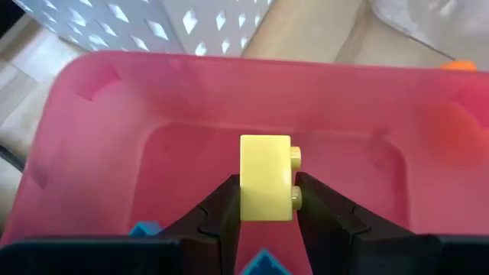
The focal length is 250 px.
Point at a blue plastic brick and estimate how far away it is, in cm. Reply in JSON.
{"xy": [262, 260], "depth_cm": 11.7}
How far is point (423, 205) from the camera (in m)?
0.14
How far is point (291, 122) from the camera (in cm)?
15.2
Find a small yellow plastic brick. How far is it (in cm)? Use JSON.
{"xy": [270, 159], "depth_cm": 9.1}
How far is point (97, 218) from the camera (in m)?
0.13
